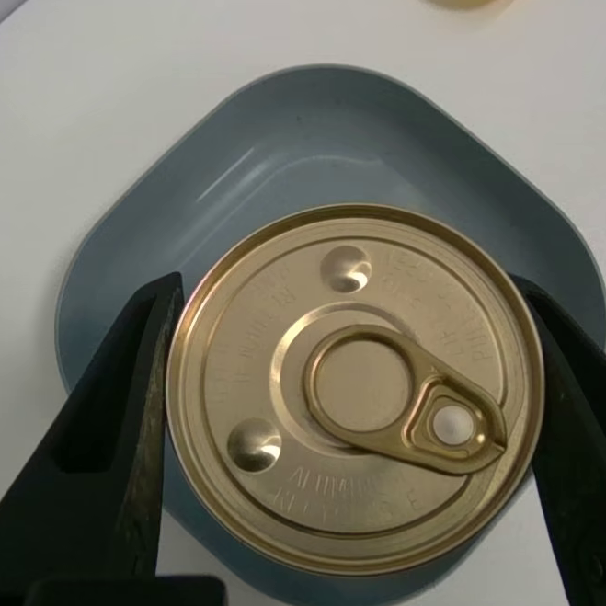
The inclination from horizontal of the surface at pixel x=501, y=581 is 0 degrees.
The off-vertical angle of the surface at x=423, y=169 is 52 degrees.
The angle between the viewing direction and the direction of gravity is 13 degrees.
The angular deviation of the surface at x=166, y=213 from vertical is 47 degrees.
